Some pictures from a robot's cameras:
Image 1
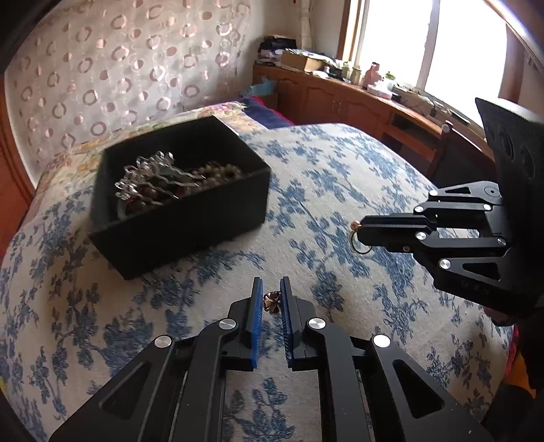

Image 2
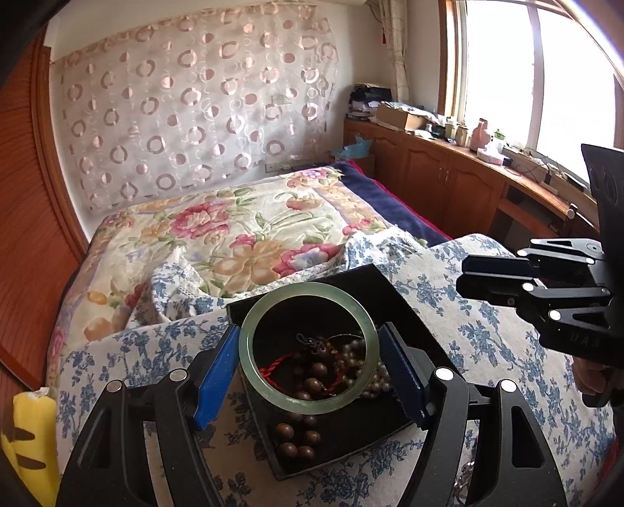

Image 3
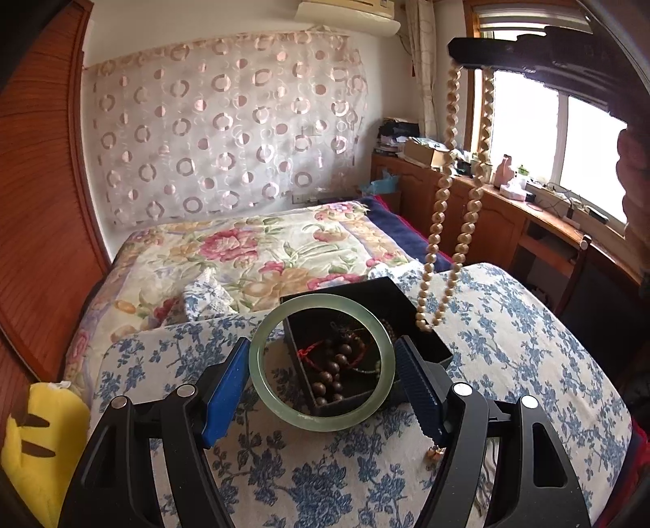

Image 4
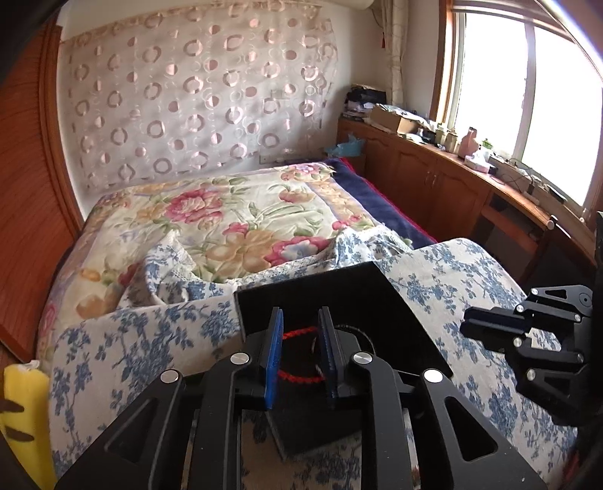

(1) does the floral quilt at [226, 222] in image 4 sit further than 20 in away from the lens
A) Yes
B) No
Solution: A
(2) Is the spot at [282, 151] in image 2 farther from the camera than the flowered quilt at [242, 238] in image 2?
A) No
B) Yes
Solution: B
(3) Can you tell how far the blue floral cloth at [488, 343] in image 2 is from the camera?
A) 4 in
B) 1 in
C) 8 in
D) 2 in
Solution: C
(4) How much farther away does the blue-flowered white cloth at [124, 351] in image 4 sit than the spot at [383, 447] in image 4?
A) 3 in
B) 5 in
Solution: B
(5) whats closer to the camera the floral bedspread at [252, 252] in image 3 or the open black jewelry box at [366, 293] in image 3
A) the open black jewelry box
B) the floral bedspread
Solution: A
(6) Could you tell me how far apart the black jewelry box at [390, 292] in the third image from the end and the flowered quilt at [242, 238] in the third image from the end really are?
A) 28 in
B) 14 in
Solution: A
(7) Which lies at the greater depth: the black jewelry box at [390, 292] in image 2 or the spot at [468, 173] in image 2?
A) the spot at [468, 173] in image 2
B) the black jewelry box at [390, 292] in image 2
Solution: A
